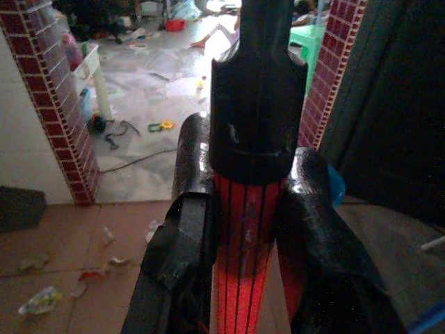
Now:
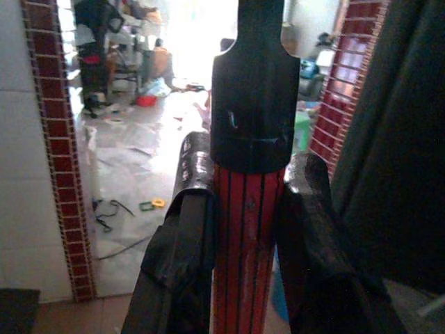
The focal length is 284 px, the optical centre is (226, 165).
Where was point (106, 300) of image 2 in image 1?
[103, 206]
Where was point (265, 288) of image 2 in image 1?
on the gripper
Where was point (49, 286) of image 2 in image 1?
[51, 189]
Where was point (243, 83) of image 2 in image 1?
moved
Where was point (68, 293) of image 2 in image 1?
[68, 197]
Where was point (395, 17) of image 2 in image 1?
out of view
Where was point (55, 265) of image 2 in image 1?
[51, 170]
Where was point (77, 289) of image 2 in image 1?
[75, 194]
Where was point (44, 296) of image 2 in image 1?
[49, 197]
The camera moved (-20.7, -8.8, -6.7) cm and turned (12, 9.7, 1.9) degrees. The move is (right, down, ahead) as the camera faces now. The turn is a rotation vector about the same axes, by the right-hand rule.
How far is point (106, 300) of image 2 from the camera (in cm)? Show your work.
In image 1: (103, 206)
Lens distortion: small
Without the rotation = (103, 206) rotated by (-12, -9.7, -1.9) degrees = (34, 283)
Parallax in x = 34 − 106 = -72 px
Pixels from centre = 34 − 226 = -192 px
Depth = (focal length × move right − pixels from centre × move ahead) / parallax = (284 × (-20.7) − (-192) × (-6.7)) / (-72) = (-5878.8 − 1286.4) / (-72) = -7165.2 / (-72) = 99.5 cm
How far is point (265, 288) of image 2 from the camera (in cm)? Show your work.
In image 1: it moves with the camera, so can't triangulate
Depth ≈ 9.8 cm
